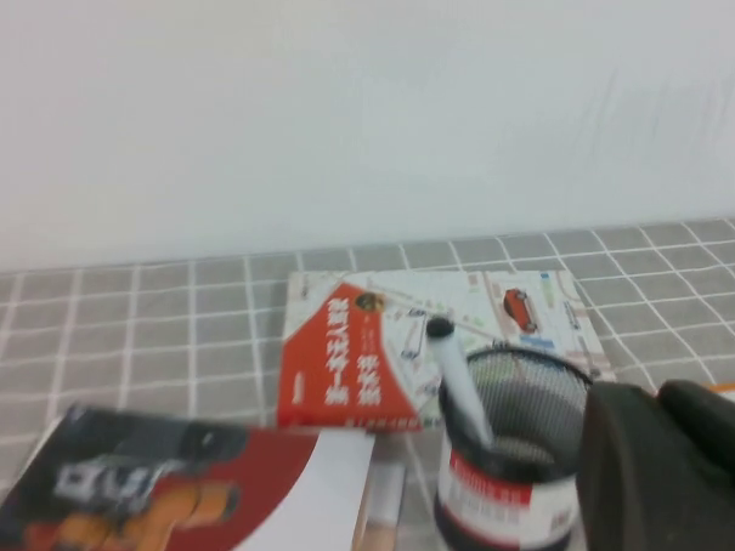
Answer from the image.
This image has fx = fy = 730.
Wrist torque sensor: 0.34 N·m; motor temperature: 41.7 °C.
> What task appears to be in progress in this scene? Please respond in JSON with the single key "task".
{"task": "handling a marker at a pen holder"}
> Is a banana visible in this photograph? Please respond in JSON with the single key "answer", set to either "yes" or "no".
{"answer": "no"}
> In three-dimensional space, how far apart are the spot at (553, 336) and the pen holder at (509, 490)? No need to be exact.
Around 22 centimeters
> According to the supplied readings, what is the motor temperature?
The motor temperature is 41.7 °C.
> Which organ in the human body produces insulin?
The pancreas
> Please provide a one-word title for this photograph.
Desktop
